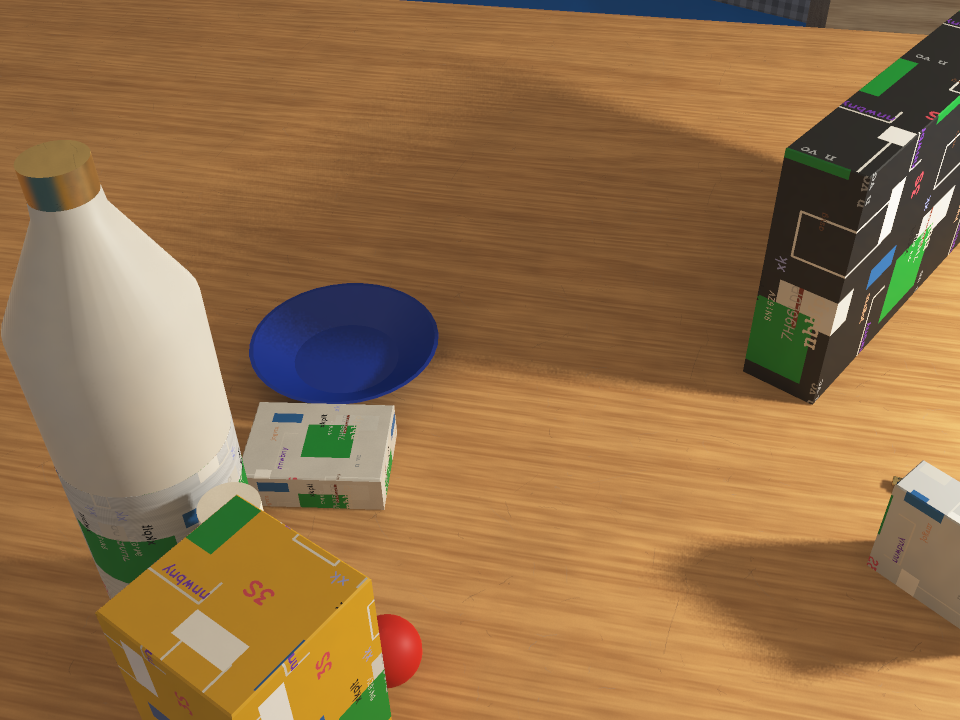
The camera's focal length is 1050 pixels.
### Is the box at 321,454 in excess of 100 centimetres from the lens?
No

### Say how far the spot at 809,285 is from the bottle at 115,367.
45.6 centimetres

### please estimate depth for the plate at 343,343
81.0 centimetres

### Range to the spot at 114,575?
54.1 centimetres

